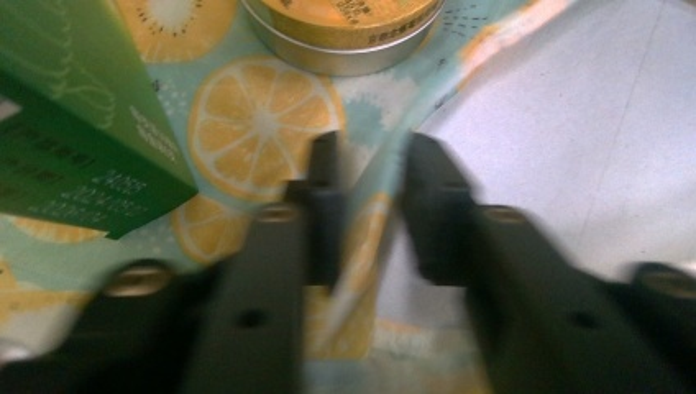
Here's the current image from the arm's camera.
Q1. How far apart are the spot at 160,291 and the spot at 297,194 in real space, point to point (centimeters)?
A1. 3.6 centimeters.

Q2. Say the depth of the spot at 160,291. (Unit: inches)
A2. 2.4 inches.

